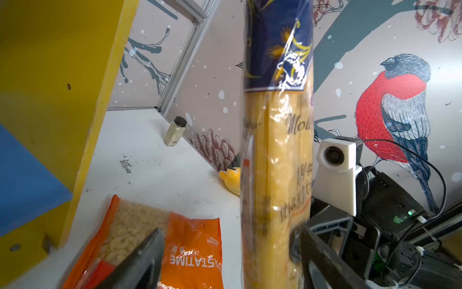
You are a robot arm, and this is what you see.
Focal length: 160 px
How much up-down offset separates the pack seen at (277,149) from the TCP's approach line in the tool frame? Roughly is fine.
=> up 43 millimetres
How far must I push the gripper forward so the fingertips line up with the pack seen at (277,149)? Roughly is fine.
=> 17 millimetres
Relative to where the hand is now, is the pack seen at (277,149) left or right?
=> right
